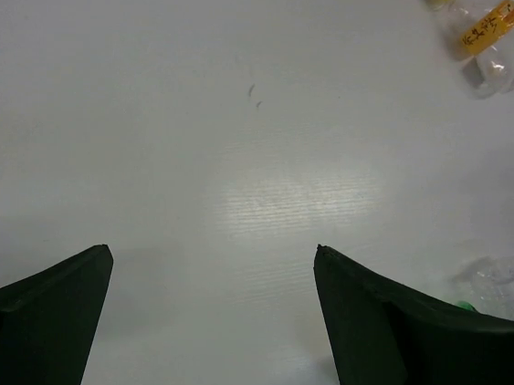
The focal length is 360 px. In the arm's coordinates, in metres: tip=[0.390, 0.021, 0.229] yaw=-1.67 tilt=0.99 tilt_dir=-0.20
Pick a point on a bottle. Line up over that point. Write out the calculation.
Bottle: pixel (488, 36)
Where the gripper would land: (187, 251)
Gap right in the image ~ 0.331 m
Gap up in the image ~ 0.234 m
Image right, in the arm's axes = (cos(yaw), sin(yaw)) = (cos(-1.67), sin(-1.67)) = (-0.099, -0.995)
Image up, in the arm's axes = (-sin(yaw), cos(yaw)) = (0.995, -0.099)
Move = gap right * image right + gap up * image up = 0.331 * (-0.099, -0.995) + 0.234 * (0.995, -0.099) = (0.200, -0.353) m
New position = tip + move = (0.390, 0.021) + (0.200, -0.353) = (0.590, -0.332) m
Distance to move = sqrt(0.200**2 + (-0.353)**2) = 0.406 m
Already lined up (within 0.02 m)? 0.406 >= 0.02, so no
